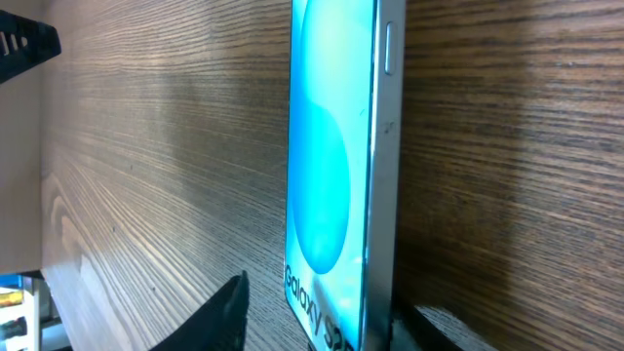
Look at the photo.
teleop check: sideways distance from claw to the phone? Centering the tool tip on the phone calls for a sideways translation of 1.0 cm right.
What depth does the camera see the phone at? Along the camera's viewing axis, the phone is 8.0 cm out.
